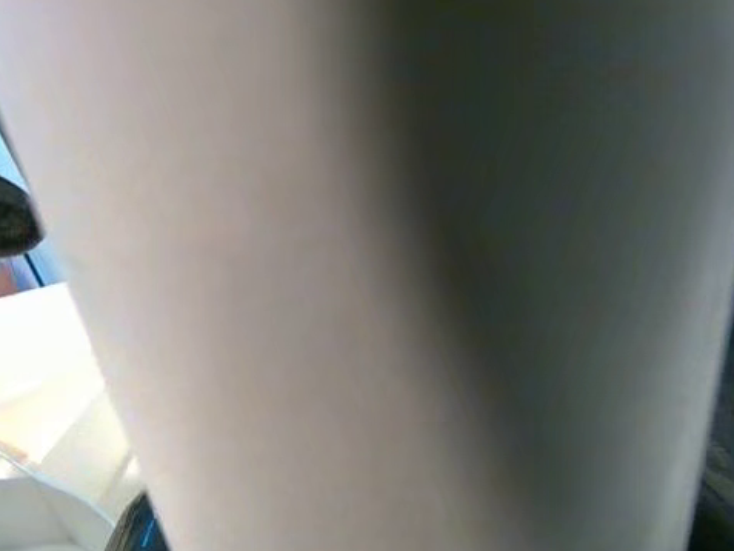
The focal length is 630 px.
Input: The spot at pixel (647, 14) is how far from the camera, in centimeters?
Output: 4.2 centimeters.
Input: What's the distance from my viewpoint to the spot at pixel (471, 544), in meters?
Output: 0.051 meters.
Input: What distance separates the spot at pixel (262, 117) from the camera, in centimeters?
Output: 3.9 centimeters.
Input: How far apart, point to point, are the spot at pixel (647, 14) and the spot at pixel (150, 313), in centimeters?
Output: 4.1 centimeters.
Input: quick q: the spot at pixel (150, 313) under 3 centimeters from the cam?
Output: No.
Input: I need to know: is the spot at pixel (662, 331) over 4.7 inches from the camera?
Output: No.
